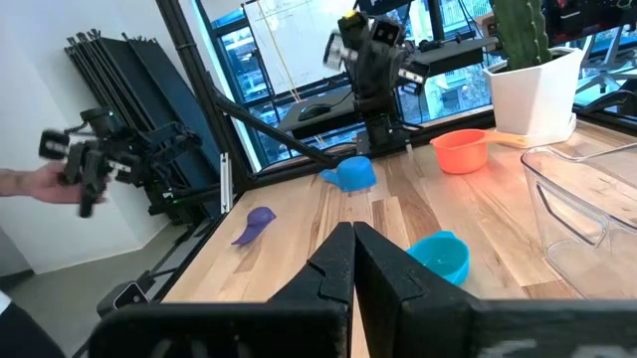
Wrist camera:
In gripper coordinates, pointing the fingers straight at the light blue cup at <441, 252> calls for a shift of 4.5 inches to the right and 5.4 inches down.
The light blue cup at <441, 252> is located 10.6 inches from the end effector's fingertips.
